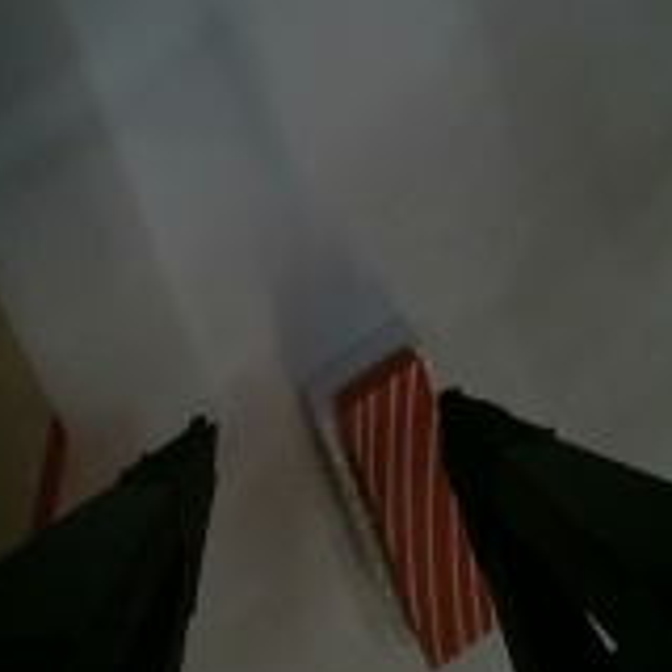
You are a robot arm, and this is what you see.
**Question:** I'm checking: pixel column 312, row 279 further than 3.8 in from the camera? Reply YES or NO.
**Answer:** YES

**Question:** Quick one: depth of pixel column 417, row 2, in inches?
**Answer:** Looks like 7.5 in.

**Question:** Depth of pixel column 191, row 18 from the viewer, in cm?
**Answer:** About 17.6 cm.

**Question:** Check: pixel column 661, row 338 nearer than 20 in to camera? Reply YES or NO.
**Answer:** YES

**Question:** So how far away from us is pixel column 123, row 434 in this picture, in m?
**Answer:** Somewhere near 0.199 m.

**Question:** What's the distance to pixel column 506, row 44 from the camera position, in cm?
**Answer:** Depth: 20.0 cm.

